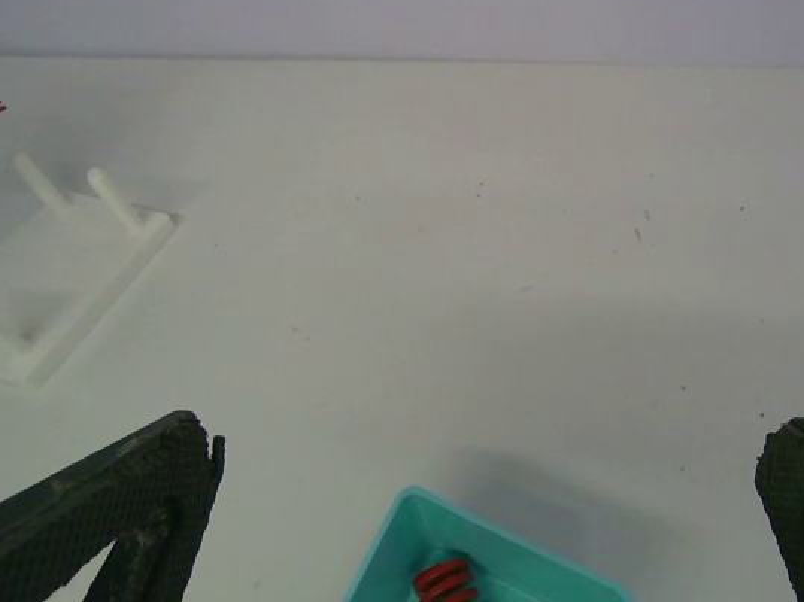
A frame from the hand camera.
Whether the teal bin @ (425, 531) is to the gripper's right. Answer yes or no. No.
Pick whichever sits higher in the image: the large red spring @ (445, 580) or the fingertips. The fingertips.
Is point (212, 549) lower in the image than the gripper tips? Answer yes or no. Yes.
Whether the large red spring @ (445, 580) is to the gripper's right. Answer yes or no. No.
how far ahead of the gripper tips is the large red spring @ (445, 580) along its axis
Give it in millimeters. Roughly 104 mm.
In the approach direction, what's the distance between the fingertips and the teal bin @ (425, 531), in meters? Roughly 0.121 m.
